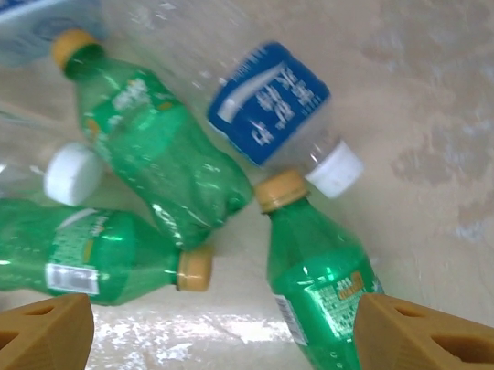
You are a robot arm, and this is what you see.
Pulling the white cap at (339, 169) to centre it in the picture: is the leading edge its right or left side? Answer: Left.
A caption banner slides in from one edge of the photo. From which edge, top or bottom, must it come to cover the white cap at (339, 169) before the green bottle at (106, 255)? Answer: Top.
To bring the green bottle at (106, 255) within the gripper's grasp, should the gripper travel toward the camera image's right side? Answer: No.
